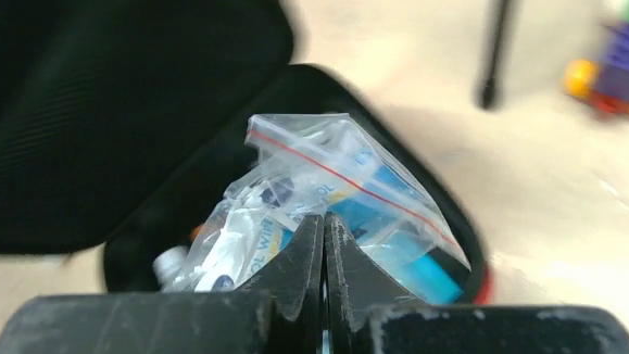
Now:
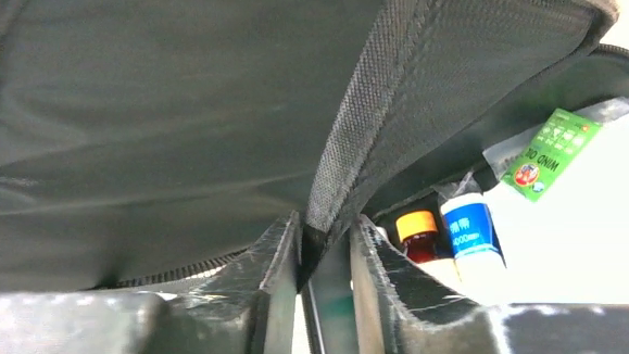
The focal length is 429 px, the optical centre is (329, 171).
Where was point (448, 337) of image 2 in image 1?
on the gripper
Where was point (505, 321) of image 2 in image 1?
on the gripper
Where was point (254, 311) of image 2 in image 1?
on the gripper
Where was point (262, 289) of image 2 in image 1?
on the gripper
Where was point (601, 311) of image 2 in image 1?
on the gripper
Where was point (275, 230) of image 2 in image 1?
on the gripper
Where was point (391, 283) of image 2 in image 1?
on the gripper
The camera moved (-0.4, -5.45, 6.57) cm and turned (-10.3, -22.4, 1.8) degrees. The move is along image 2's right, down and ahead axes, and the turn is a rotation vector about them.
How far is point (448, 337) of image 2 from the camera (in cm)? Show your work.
In image 1: it moves with the camera, so can't triangulate
Depth ~ 4.4 cm
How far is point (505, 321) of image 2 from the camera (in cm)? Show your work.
In image 1: it moves with the camera, so can't triangulate
Depth ~ 3.3 cm
